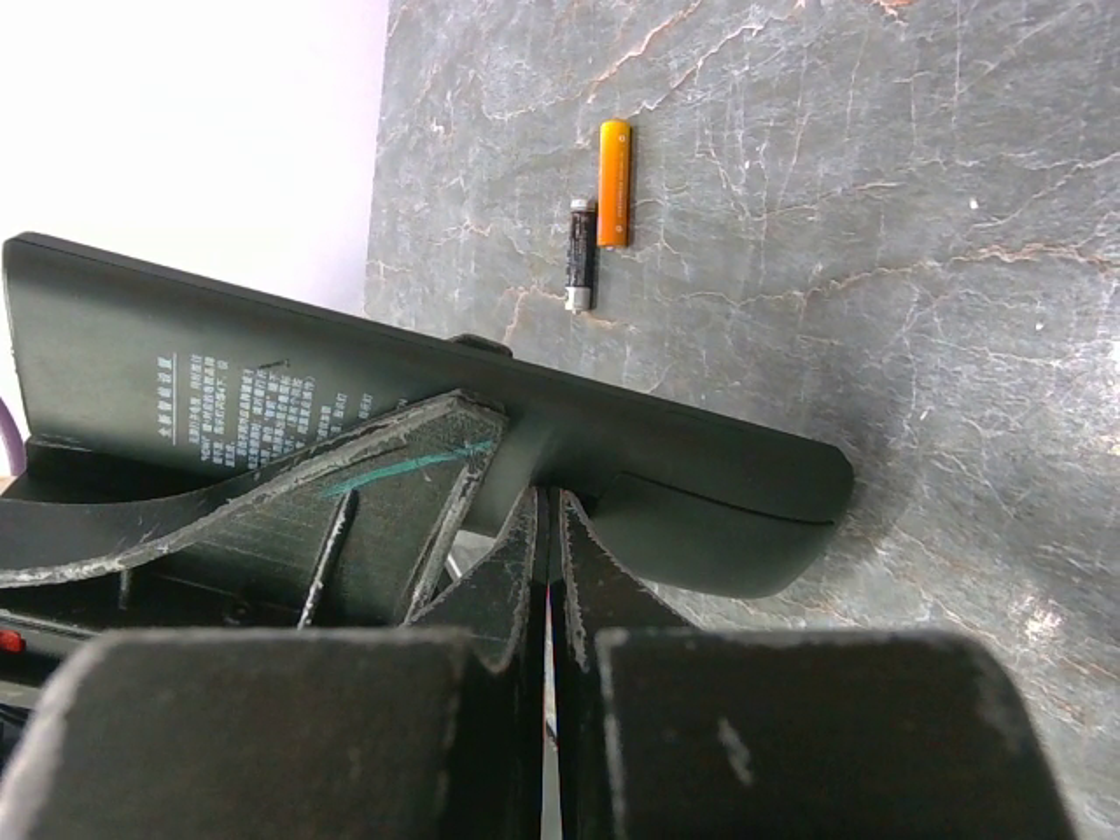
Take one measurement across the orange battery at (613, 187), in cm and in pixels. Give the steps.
Physical size ≈ 4.3 cm
Opposite edges: (612, 248), (616, 120)
Size in pixels = √((616 − 612)² + (248 − 120)²) = 128 px
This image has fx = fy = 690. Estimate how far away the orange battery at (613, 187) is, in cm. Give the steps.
Distance = focal length × physical size ÷ size in pixels = 690 × 4.3 ÷ 128 = 23.2 cm
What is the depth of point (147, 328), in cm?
13.0
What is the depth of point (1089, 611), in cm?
12.6
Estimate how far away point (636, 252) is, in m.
0.242
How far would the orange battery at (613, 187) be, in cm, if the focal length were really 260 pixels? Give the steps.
Distance = focal length × physical size ÷ size in pixels = 260 × 4.3 ÷ 128 = 8.7 cm
